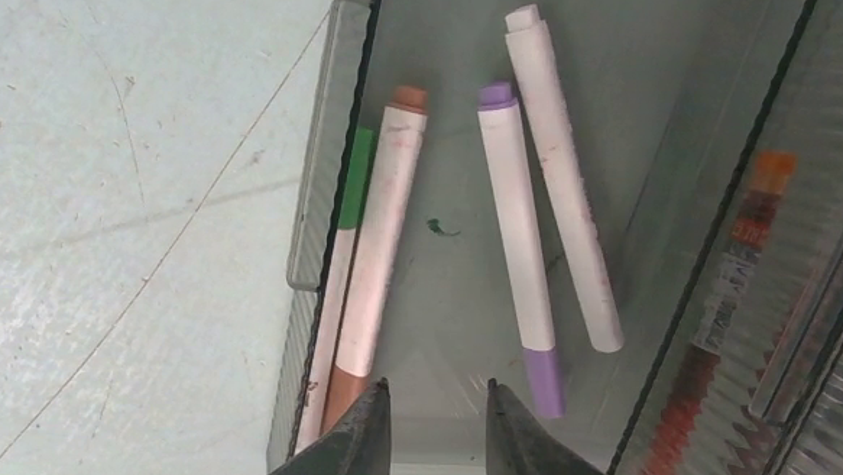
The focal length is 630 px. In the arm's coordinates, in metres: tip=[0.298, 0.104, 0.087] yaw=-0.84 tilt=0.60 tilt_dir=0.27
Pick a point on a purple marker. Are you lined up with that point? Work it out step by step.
Purple marker: pixel (496, 99)
Going straight down, the gripper lands at: (381, 306)
Offset right in the picture ≈ 0.040 m
Offset up in the picture ≈ 0.065 m
Picture right, in the arm's axes = (cos(yaw), sin(yaw)) = (cos(-0.84), sin(-0.84)) = (0.667, -0.745)
Picture up, in the arm's axes = (-sin(yaw), cos(yaw)) = (0.745, 0.667)
Move = offset right · picture right + offset up · picture up = 0.040 · (0.667, -0.745) + 0.065 · (0.745, 0.667) = (0.075, 0.014) m
New position = tip + move = (0.298, 0.104) + (0.075, 0.014) = (0.373, 0.118) m
Distance to move = √(0.075² + 0.014²) = 0.076 m
Lined up (within 0.02 m)? 0.076 ≥ 0.02, so no
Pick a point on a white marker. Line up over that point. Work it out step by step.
White marker: pixel (531, 51)
Going straight down, the gripper lands at: (381, 306)
Offset right in the picture ≈ 0.047 m
Offset up in the picture ≈ 0.079 m
Picture right, in the arm's axes = (cos(yaw), sin(yaw)) = (cos(-0.84), sin(-0.84)) = (0.667, -0.745)
Picture up, in the arm's axes = (-sin(yaw), cos(yaw)) = (0.745, 0.667)
Move = offset right · picture right + offset up · picture up = 0.047 · (0.667, -0.745) + 0.079 · (0.745, 0.667) = (0.090, 0.018) m
New position = tip + move = (0.298, 0.104) + (0.090, 0.018) = (0.388, 0.122) m
Distance to move = √(0.090² + 0.018²) = 0.092 m
Lined up before the move (within 0.02 m)? 0.092 ≥ 0.02, so no
